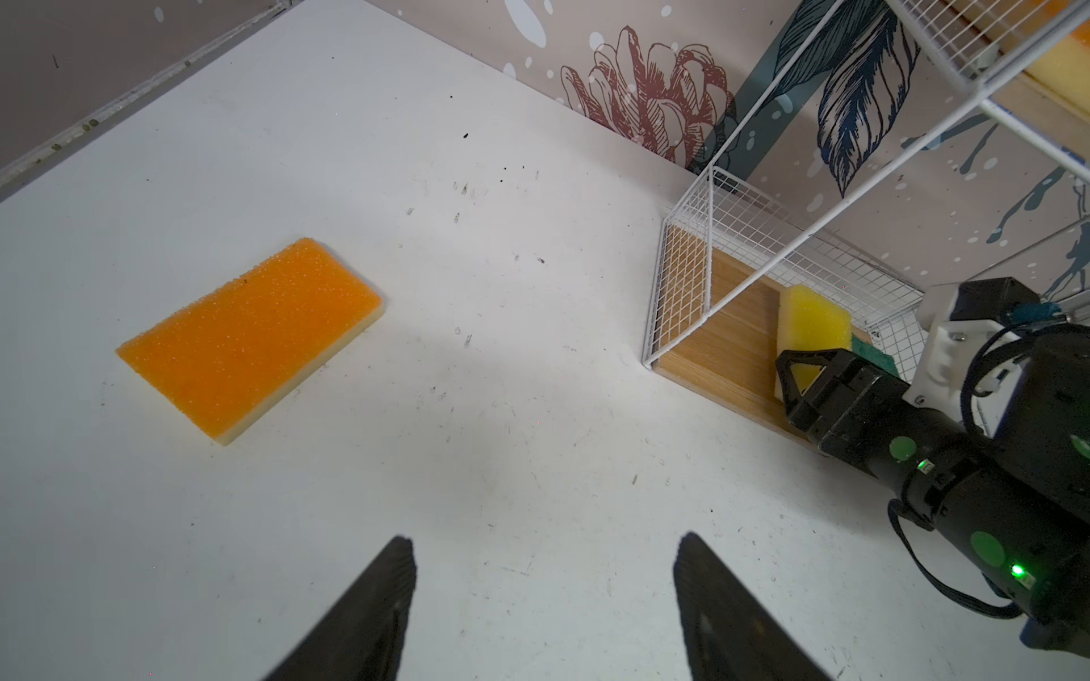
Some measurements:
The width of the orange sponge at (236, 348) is 7.0cm.
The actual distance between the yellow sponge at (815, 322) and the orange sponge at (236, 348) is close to 47.7cm.
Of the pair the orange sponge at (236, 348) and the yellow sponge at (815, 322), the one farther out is the yellow sponge.
